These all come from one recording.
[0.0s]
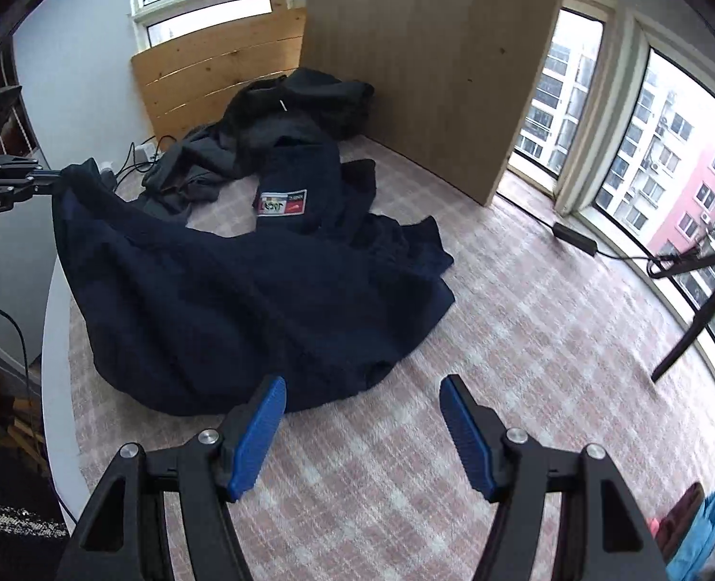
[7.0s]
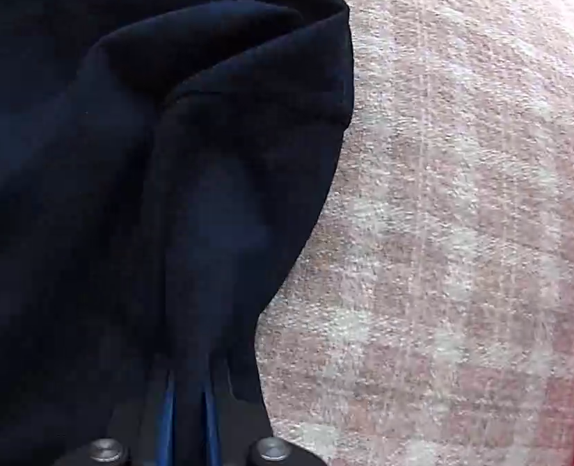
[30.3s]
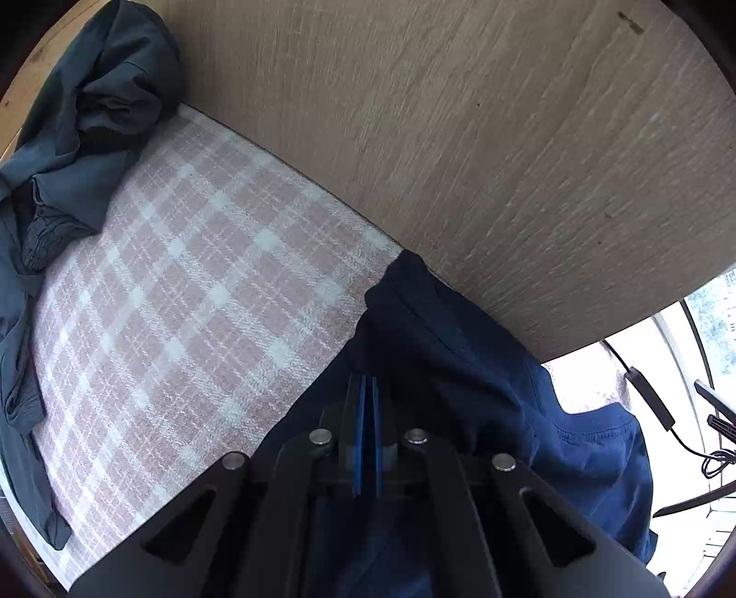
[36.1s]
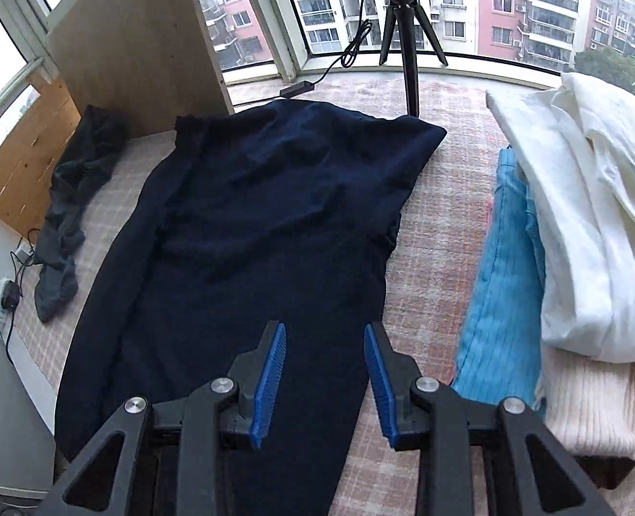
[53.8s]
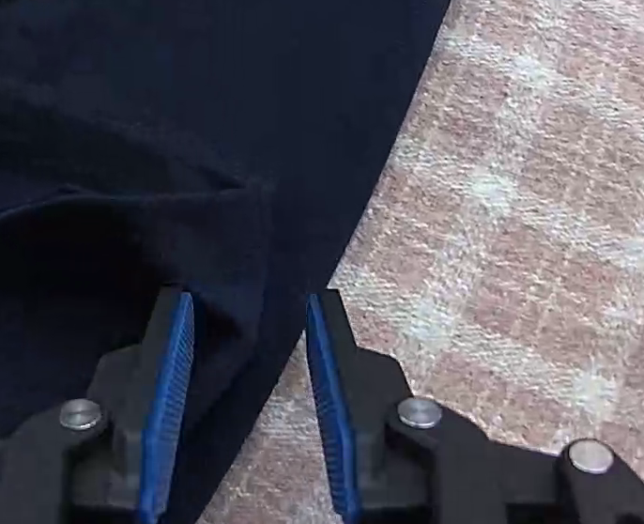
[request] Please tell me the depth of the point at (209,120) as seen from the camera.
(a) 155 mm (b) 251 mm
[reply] (a)
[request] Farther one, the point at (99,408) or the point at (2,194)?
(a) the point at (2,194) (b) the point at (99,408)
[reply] (a)
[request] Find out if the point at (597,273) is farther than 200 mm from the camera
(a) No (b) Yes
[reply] (a)
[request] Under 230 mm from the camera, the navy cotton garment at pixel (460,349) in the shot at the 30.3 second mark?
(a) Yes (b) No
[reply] (a)
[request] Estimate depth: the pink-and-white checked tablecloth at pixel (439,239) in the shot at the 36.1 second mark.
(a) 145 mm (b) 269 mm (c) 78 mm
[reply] (b)
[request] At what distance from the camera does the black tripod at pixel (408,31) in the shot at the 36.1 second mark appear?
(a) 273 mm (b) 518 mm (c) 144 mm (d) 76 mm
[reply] (a)
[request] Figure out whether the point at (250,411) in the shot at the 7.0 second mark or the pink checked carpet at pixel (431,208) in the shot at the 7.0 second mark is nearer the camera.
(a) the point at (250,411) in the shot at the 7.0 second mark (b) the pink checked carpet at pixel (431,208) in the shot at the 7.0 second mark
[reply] (a)
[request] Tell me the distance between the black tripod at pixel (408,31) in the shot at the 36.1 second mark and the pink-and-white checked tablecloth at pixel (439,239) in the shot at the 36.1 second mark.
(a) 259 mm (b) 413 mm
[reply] (a)
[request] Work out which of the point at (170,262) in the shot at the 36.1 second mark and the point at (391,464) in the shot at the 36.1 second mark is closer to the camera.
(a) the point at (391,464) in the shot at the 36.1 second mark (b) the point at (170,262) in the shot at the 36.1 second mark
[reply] (a)
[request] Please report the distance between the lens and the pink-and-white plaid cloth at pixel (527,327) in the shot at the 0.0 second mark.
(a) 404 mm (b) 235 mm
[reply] (b)
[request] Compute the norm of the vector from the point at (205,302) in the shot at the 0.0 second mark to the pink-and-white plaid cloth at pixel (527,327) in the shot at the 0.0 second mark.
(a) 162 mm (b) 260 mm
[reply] (b)
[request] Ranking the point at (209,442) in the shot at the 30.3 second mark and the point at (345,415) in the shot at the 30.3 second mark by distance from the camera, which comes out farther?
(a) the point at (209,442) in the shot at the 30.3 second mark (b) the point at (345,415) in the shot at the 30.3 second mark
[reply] (a)
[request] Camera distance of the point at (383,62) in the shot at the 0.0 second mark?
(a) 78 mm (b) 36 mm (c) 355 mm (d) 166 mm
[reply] (c)
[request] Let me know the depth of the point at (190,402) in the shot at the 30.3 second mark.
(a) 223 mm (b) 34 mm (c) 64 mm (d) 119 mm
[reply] (d)
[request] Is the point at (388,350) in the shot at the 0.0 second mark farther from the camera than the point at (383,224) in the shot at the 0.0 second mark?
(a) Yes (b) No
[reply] (b)
